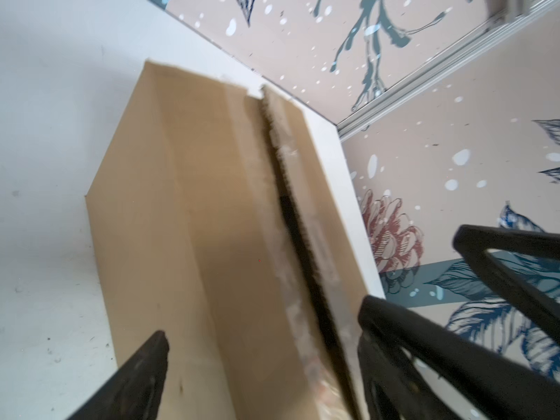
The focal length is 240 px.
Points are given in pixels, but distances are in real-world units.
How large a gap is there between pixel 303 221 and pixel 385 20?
56.1 cm

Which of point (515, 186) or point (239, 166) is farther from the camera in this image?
point (515, 186)

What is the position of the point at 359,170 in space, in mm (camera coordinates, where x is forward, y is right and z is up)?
(743, 242, 114)

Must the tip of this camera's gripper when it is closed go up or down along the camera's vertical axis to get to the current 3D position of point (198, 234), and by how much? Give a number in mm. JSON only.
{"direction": "up", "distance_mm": 39}

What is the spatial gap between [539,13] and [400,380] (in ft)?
2.521

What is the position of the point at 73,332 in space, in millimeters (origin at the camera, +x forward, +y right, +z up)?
(172, -160, -89)

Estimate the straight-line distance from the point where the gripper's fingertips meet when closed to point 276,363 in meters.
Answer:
0.019

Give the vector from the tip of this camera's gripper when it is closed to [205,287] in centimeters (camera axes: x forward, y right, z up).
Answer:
(-0.3, -2.1, 2.0)

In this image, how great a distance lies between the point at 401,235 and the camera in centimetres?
64.3

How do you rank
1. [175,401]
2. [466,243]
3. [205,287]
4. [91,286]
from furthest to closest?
1. [91,286]
2. [466,243]
3. [175,401]
4. [205,287]

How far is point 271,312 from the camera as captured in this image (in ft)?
0.366

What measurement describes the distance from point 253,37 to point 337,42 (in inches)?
7.48

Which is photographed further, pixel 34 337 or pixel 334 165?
pixel 334 165

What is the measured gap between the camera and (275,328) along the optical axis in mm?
111

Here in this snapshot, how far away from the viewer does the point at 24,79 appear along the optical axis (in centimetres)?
19.5

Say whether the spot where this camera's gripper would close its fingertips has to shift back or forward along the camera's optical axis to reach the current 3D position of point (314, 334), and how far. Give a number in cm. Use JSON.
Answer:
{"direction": "forward", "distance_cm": 3.3}

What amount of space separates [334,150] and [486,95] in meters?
0.335

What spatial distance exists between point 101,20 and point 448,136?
0.703m

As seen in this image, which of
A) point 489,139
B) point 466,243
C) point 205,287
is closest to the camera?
point 205,287

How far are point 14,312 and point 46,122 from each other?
0.152 metres

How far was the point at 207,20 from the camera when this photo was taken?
42.0 cm

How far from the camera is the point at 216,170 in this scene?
0.114 meters

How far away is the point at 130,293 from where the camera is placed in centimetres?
14.7

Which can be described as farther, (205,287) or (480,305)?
(480,305)

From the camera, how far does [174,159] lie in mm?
99

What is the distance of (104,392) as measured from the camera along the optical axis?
6.1 cm

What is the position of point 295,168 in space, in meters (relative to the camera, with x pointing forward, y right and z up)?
(0.155, 0.009, 0.025)
